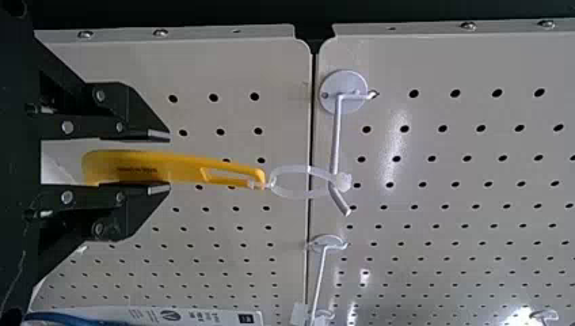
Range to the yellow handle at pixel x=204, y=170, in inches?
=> 5.7 inches.
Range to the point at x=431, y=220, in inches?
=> 11.3 inches.
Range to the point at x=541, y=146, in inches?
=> 9.1 inches.
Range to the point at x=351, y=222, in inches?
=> 11.5 inches.
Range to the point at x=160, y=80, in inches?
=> 7.9 inches.
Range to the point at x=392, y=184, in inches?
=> 10.2 inches.
